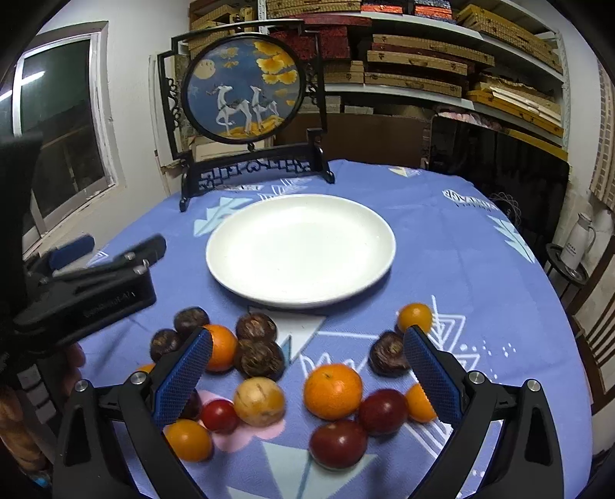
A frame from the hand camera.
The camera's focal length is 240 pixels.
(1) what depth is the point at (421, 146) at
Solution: 103.8 cm
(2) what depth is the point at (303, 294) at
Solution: 26.6 cm
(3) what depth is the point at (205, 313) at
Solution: 23.4 cm
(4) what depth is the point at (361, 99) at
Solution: 105.9 cm
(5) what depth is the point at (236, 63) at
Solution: 39.2 cm
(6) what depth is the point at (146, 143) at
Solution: 107.0 cm
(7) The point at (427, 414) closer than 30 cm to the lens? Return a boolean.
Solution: True
